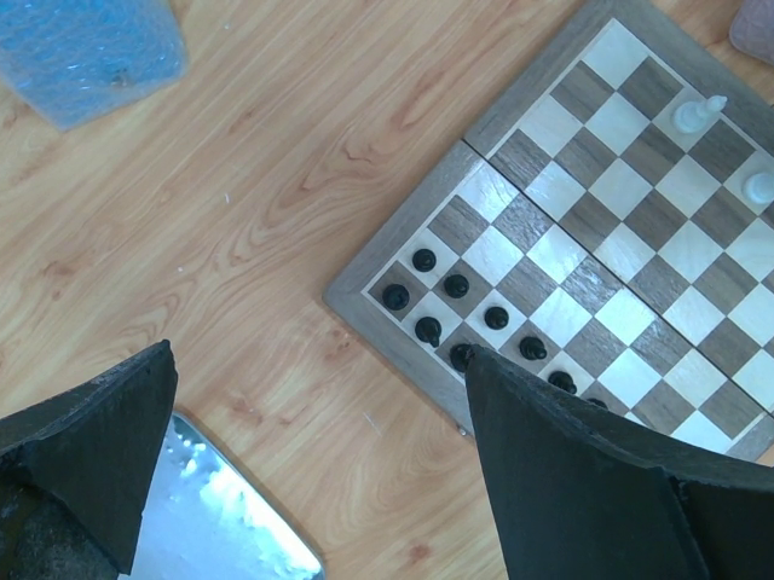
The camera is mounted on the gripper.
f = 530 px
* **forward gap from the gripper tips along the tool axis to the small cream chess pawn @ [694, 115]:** 21.2 centimeters.
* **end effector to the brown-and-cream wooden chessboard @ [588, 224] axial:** 17.3 centimeters.
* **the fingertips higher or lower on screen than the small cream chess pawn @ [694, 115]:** Lower.
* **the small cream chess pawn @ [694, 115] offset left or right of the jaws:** 23.3 centimeters to the right.
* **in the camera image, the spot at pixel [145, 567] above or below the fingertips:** Below.
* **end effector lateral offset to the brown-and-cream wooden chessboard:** 17.5 centimeters to the right.
